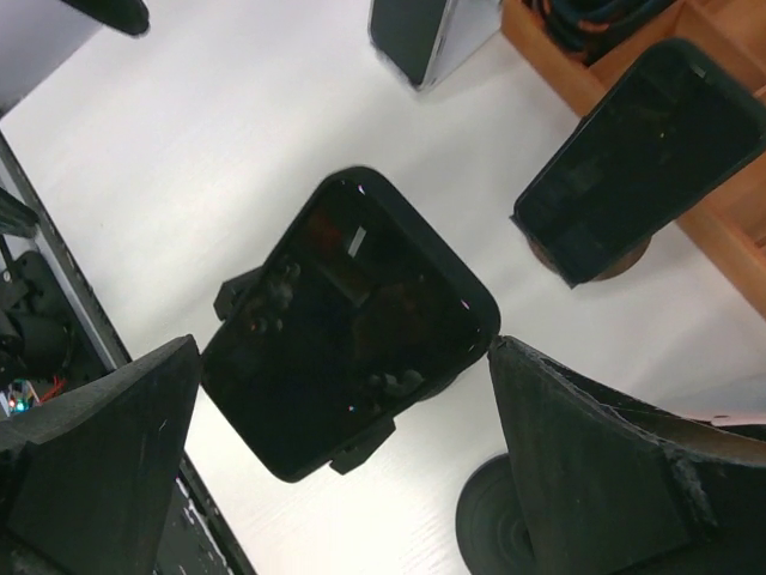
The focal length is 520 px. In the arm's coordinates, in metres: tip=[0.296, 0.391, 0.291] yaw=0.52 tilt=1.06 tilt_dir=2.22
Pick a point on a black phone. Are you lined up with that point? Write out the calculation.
Black phone: pixel (676, 128)
Going straight down, the gripper lands at: (363, 351)
Gap right in the image ~ 0.144 m
Gap up in the image ~ 0.115 m
Image right, in the arm's axes = (cos(yaw), sin(yaw)) = (cos(0.52), sin(0.52)) = (0.868, 0.497)
Image up, in the arm's axes = (-sin(yaw), cos(yaw)) = (-0.497, 0.868)
Move = gap right * image right + gap up * image up = 0.144 * (0.868, 0.497) + 0.115 * (-0.497, 0.868) = (0.068, 0.171) m
New position = tip + move = (0.296, 0.391) + (0.068, 0.171) = (0.364, 0.562) m
Distance to move = sqrt(0.068**2 + 0.171**2) = 0.184 m
Lined up (within 0.02 m)? 0.184 >= 0.02, so no
